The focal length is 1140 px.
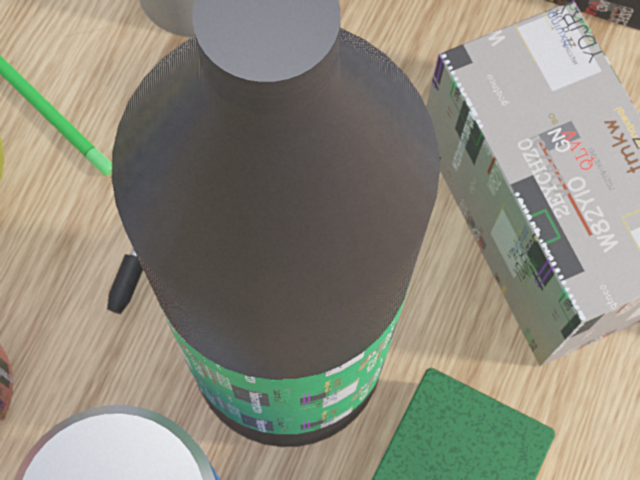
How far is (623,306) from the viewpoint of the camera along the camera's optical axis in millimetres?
453

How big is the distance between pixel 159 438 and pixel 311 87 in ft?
0.669

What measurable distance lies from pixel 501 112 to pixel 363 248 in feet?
0.685

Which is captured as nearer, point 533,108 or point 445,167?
point 533,108

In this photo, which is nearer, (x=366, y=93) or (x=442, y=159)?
(x=366, y=93)

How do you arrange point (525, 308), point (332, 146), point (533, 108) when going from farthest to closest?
point (525, 308), point (533, 108), point (332, 146)

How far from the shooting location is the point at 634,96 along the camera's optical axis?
568mm

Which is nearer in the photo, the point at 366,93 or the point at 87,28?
the point at 366,93

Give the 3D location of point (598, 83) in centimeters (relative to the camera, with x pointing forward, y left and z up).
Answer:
(47.8, -11.7, 6.6)

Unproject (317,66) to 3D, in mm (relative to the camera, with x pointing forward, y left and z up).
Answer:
(228, 1, 35)

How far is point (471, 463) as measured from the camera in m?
0.474

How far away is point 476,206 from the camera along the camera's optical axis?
0.519 metres

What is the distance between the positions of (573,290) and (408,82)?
6.80 inches

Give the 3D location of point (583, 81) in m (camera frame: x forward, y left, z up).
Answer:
(0.478, -0.111, 0.067)

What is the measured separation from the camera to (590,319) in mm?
447

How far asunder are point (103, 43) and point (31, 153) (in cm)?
6.8

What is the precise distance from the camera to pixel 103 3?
581mm

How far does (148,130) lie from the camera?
0.280 metres

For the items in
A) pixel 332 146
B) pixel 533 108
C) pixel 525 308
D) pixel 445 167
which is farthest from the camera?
pixel 445 167

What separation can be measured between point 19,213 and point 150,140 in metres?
0.285

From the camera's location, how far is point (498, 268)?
20.65 inches

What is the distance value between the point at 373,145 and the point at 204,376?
168 mm

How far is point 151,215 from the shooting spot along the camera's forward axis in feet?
0.935
